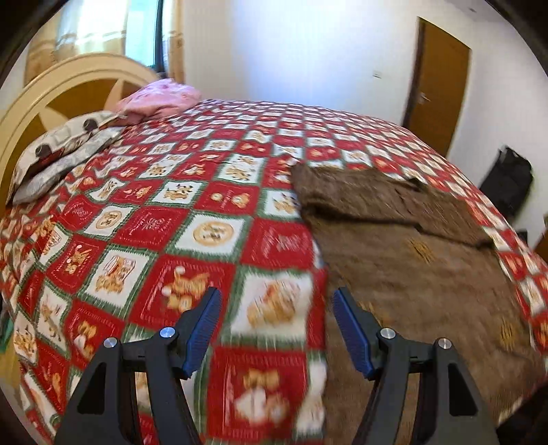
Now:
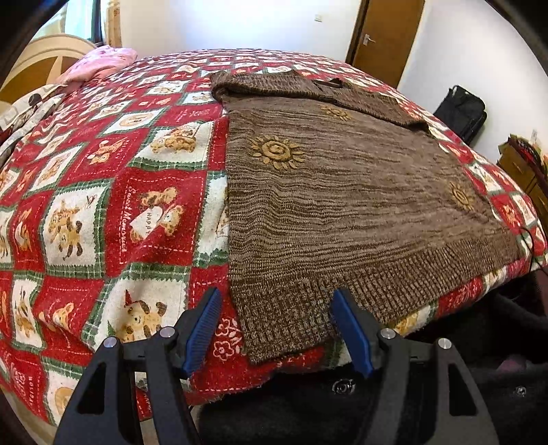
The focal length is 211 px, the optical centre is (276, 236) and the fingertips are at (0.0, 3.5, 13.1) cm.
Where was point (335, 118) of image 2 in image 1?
[421, 261]
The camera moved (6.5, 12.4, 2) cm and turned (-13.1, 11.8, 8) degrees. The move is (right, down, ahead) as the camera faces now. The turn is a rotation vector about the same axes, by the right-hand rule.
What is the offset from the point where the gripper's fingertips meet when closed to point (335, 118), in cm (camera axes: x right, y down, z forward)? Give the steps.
In image 1: (421, 261)
Lens distortion: too large to triangulate
Estimated depth ≈ 27.2 cm
Right of the camera ≈ 8.9 cm
Down from the camera ≈ -17.6 cm
Offset = (right, down, depth) − fingertips = (8.9, -17.6, 27.2) − (0.0, 3.5, 13.1) = (8.9, -21.1, 14.1) cm
Between the fingers? no
